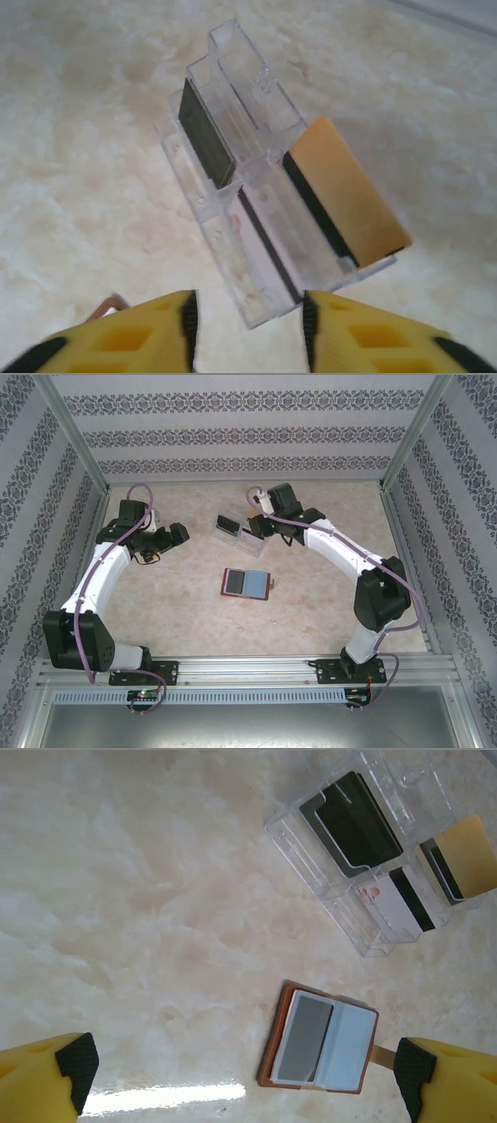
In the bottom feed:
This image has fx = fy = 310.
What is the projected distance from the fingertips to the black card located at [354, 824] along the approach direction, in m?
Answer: 0.220 m
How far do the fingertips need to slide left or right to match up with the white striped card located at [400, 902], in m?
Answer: 0.159 m to the right
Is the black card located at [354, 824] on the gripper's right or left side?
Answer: Right
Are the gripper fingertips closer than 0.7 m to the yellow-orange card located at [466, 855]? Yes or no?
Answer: Yes
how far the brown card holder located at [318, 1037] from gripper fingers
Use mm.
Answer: 256 mm
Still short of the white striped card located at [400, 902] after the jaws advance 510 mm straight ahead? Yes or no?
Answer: No
